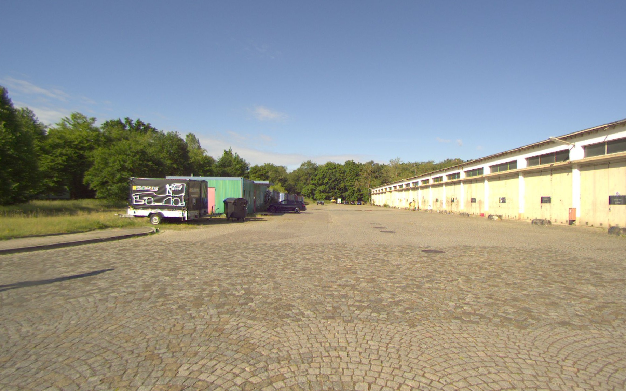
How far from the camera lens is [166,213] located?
749 inches

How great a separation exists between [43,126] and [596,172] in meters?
71.3

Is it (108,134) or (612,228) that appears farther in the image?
(108,134)

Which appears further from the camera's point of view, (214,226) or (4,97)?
(4,97)

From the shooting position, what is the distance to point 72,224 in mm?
12731

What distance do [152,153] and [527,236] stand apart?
1874 inches

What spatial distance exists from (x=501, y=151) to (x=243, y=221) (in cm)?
2420

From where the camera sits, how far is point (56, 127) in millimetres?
67672

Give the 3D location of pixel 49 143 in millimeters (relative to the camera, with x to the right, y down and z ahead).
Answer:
(-41669, -7833, 53729)

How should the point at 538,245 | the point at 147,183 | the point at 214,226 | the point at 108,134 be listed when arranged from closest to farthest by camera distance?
1. the point at 538,245
2. the point at 214,226
3. the point at 147,183
4. the point at 108,134

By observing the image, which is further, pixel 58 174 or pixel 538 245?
pixel 58 174

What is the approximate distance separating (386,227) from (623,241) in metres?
8.90

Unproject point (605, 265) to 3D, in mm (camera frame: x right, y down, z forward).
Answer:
(6670, 1533, 7607)

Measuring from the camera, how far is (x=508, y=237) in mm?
13180

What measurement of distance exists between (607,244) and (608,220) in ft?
31.6

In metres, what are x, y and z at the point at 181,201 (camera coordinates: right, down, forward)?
(-6.72, 0.32, 17.35)

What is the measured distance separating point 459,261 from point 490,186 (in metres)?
28.1

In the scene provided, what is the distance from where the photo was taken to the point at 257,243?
10369 mm

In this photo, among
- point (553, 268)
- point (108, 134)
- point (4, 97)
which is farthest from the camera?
point (108, 134)

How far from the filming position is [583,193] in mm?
20564

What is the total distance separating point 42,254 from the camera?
801 cm

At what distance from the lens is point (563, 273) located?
6.75 metres

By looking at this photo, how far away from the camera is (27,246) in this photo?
9543mm
